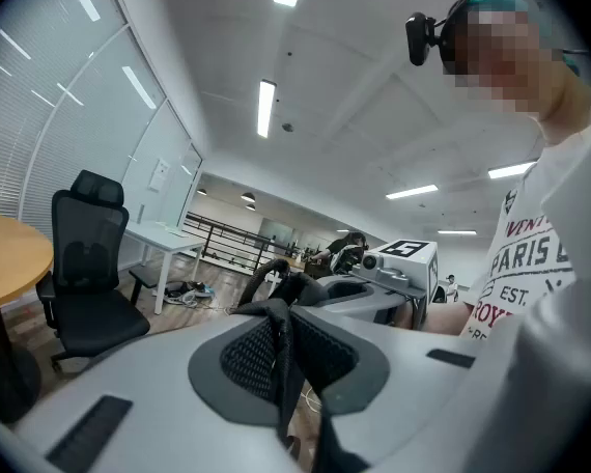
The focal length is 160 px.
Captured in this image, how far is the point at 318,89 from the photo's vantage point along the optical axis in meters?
1.928

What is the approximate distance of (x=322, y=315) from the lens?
3.50 inches

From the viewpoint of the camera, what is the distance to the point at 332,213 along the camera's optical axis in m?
3.853

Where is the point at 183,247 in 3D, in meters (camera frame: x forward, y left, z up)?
(1.328, 1.110, -0.115)

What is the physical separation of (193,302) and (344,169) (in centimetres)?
417.8

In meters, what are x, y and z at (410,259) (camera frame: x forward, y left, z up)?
(0.165, -0.136, -0.028)

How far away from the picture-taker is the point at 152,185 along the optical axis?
1.636 meters

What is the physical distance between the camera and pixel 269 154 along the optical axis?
131.81 inches

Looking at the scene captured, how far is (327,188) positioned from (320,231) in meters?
1.560

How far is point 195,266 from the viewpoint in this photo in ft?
6.572

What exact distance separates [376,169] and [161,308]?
4575 mm

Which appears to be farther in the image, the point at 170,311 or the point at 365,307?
the point at 170,311

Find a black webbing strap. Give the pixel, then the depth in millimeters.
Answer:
[282,355], 85 millimeters

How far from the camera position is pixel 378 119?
84.62 inches

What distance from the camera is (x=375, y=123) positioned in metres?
2.260

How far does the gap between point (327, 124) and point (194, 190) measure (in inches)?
123.87

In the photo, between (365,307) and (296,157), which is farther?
(296,157)

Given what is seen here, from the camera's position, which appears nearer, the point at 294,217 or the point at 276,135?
the point at 276,135
